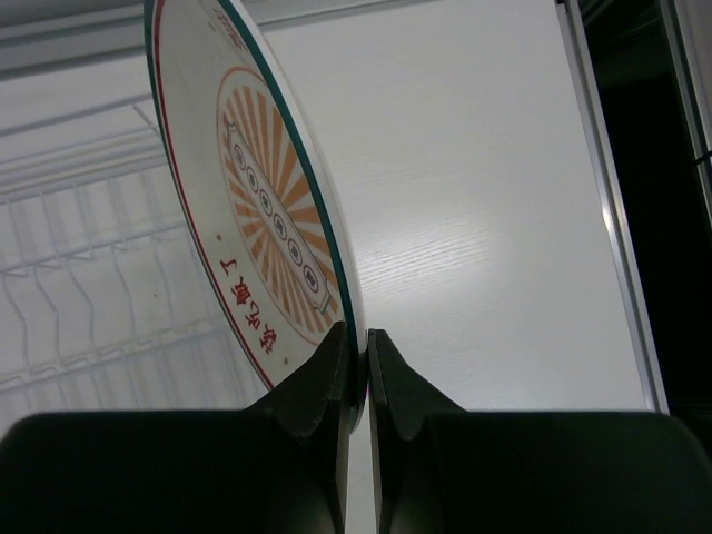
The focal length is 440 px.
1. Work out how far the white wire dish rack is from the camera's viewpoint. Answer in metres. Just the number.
0.422
